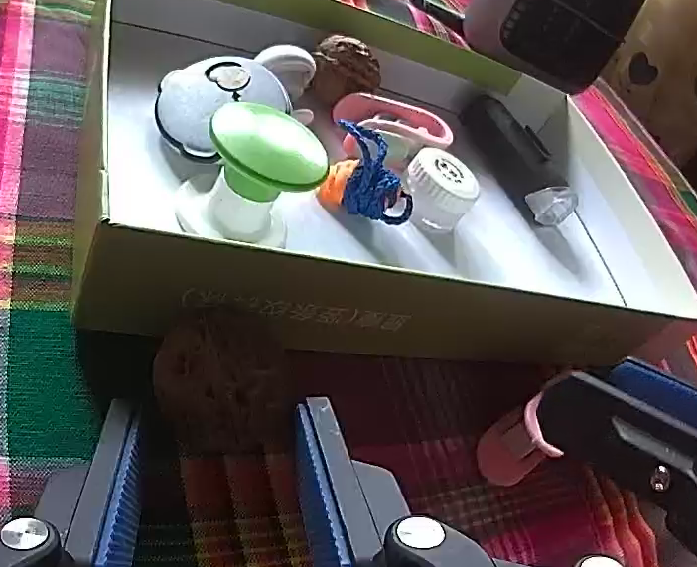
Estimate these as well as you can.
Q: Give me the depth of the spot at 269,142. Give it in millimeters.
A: 150
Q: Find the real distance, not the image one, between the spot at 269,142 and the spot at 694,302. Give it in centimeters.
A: 19.6
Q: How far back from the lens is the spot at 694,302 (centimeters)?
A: 23.5
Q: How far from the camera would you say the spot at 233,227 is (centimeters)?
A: 16.4
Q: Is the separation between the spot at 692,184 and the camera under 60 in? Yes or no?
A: yes
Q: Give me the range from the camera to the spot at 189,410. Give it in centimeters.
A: 12.1
